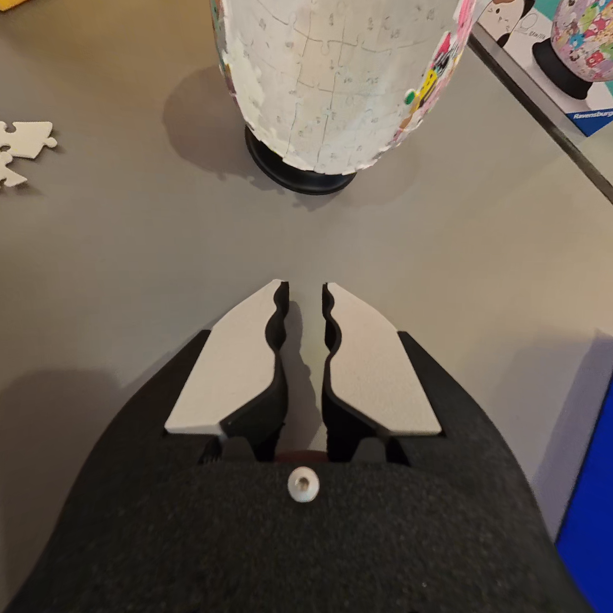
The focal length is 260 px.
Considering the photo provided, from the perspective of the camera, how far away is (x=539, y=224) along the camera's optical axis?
248mm

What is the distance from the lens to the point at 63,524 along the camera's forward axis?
0.047m

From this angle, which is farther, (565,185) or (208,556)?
(565,185)

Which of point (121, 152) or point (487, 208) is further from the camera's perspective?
point (487, 208)

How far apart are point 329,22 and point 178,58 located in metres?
0.156

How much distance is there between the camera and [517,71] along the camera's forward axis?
304mm

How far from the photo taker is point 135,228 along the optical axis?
155 millimetres

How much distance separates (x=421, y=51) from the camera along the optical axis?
106 mm

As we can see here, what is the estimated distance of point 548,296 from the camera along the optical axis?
0.747 feet

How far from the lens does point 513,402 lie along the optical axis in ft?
0.630

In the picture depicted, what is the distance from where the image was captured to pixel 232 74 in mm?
123

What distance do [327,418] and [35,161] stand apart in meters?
0.214

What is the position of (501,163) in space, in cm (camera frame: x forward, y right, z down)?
(25.6, 19.4, -14.2)

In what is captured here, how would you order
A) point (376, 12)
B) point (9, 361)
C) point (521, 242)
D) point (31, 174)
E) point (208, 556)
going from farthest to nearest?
point (521, 242)
point (31, 174)
point (9, 361)
point (376, 12)
point (208, 556)

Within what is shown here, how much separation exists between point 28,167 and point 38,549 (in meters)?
0.194

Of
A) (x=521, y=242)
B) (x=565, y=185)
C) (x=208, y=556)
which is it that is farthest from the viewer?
(x=565, y=185)

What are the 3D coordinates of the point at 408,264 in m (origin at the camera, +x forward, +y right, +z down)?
(0.199, 0.079, -0.032)

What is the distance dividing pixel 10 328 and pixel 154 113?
15.6cm

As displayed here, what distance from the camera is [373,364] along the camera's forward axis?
80mm

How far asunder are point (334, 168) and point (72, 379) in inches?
7.17

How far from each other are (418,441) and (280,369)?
0.132 ft

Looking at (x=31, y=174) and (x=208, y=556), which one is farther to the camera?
(x=31, y=174)

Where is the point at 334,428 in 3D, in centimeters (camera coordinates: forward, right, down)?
(7.4, 0.8, 3.5)
